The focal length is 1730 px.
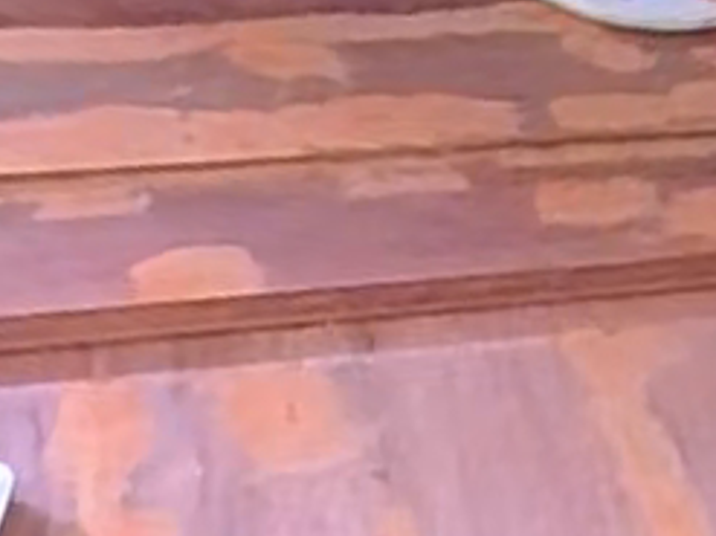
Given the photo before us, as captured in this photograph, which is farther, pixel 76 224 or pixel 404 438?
pixel 76 224

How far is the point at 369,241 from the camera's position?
784 mm

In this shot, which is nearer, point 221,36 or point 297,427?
point 297,427

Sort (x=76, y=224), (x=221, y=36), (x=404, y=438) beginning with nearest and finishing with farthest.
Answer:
1. (x=404, y=438)
2. (x=76, y=224)
3. (x=221, y=36)

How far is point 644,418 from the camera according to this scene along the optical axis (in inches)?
27.95

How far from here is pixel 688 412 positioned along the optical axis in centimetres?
71.1

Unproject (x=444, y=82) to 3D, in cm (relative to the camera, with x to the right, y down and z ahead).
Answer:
(4.5, -9.5, 88.2)

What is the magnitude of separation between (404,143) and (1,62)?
0.208m

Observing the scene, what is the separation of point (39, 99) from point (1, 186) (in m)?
0.063

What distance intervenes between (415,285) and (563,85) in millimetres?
177

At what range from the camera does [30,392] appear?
2.336 ft

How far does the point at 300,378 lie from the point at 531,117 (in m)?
0.216

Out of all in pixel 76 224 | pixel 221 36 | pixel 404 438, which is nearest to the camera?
pixel 404 438

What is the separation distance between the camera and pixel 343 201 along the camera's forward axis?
809 mm

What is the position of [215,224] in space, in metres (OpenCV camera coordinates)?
(-0.064, -0.020, 0.787)

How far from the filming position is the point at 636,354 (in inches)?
29.02

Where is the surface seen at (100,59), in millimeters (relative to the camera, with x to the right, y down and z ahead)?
(-130, -105, 878)

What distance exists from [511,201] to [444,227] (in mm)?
39

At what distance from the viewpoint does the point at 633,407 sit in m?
0.714

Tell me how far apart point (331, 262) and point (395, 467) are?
0.386 ft

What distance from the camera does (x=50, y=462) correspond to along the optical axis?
68.0 cm

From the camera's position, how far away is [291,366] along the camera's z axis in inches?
28.77
